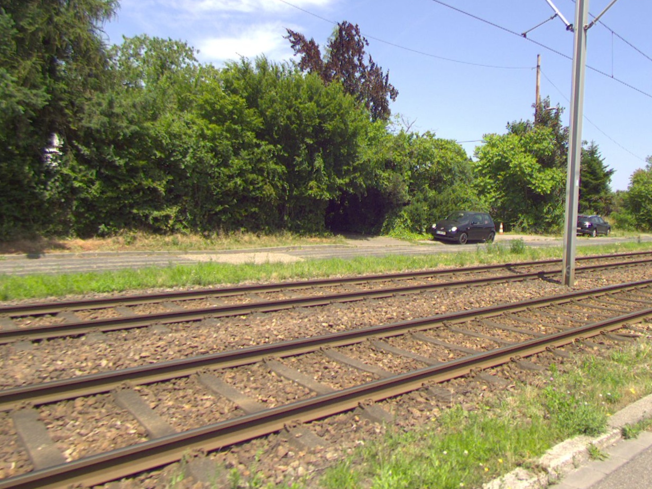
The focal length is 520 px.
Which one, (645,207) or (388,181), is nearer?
(388,181)

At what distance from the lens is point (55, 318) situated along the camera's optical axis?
713 centimetres

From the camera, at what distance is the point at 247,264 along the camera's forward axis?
11.4 metres

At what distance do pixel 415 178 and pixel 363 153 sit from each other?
4995mm

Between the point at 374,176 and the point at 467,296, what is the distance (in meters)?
15.0

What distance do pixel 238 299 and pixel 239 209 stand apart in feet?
35.5

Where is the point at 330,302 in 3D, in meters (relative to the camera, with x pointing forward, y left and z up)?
(8.46, -0.08, -0.88)

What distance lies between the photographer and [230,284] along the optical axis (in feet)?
32.4

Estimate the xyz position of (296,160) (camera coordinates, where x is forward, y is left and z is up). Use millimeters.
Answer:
(19857, 1077, 3047)

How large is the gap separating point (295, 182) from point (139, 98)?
22.9 ft

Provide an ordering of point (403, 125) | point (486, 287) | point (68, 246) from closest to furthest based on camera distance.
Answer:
point (486, 287), point (68, 246), point (403, 125)

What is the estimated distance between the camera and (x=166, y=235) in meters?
17.6

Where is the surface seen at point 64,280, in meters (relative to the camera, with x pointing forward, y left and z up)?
(8.79, 4.26, -0.55)

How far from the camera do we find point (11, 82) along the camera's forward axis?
12947mm

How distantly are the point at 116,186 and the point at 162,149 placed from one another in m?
2.10

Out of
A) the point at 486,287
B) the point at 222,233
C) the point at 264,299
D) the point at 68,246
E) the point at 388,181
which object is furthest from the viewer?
the point at 388,181

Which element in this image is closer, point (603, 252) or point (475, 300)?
point (475, 300)

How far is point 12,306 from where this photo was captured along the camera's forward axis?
713 cm

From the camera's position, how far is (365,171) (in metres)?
23.0

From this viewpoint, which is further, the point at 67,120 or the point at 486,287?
the point at 67,120

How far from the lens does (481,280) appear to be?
11.0 meters

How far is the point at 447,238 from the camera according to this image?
24982 millimetres

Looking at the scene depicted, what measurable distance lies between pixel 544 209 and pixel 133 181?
81.5ft
